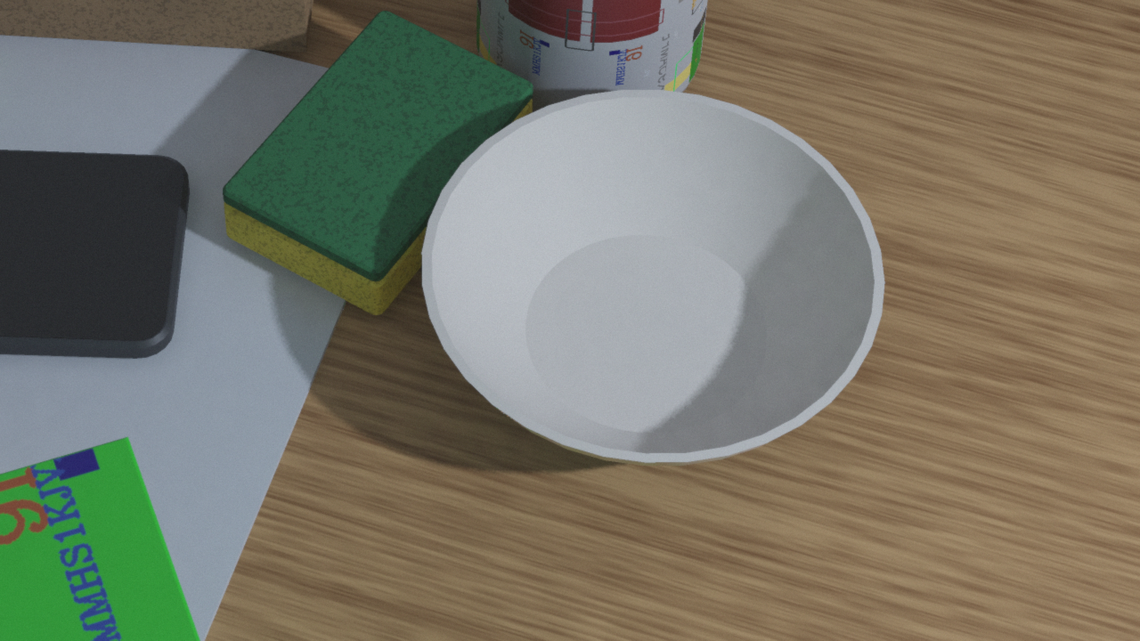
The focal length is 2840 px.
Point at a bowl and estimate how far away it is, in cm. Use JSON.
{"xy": [653, 277], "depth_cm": 87.7}
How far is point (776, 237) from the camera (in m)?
0.875
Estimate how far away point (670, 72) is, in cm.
90.3
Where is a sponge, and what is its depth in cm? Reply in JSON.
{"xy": [370, 159], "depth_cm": 87.1}
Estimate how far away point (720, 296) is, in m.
0.874
